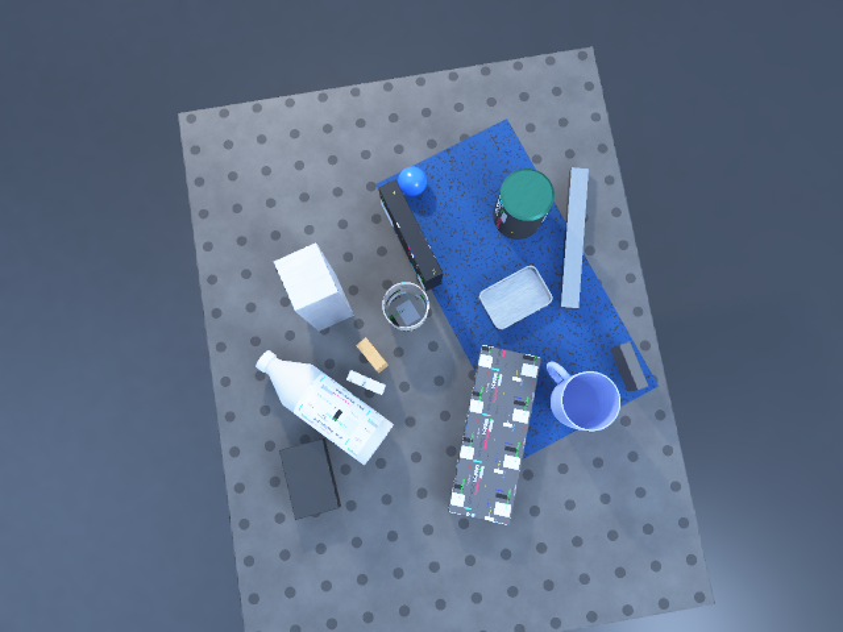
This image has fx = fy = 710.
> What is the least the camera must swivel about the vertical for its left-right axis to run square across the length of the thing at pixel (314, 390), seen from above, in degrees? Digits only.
54
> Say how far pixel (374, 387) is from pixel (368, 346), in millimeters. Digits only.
69
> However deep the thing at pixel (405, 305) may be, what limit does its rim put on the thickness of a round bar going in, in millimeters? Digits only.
61
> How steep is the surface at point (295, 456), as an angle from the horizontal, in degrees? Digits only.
0
